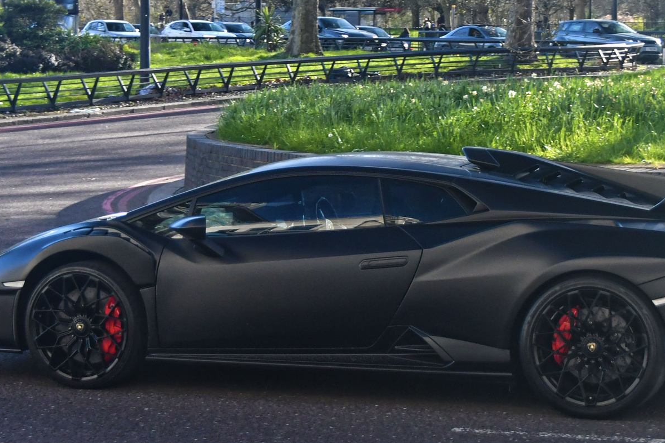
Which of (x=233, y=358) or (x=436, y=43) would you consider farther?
(x=436, y=43)

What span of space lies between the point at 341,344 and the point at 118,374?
4.25 feet

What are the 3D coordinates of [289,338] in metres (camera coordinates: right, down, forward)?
(-0.23, 0.62, 6.41)

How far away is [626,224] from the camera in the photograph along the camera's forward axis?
19.8 feet

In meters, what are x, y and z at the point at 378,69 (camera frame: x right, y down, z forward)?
(1.49, -4.94, 38.17)

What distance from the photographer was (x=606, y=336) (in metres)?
5.94

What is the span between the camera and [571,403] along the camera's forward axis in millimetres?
6008

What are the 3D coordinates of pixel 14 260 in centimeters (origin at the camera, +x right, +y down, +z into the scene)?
(-181, 22, 685)

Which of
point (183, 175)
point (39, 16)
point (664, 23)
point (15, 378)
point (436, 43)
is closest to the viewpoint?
point (15, 378)

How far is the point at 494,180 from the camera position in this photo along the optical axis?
6.41 metres

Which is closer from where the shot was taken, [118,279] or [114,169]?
[118,279]

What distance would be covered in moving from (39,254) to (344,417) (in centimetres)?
198

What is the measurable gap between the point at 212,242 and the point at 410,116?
706 cm

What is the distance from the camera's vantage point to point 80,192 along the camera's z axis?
1626cm

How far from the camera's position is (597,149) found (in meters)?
11.9

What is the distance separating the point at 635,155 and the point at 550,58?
26.5m

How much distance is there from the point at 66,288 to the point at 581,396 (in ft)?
9.45

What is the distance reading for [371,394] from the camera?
6669mm

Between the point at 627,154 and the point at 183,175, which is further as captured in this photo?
the point at 183,175

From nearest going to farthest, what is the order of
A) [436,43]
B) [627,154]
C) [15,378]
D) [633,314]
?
[633,314]
[15,378]
[627,154]
[436,43]

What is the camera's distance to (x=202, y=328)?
653 centimetres

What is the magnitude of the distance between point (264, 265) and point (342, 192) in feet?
1.91

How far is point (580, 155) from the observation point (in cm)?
1171
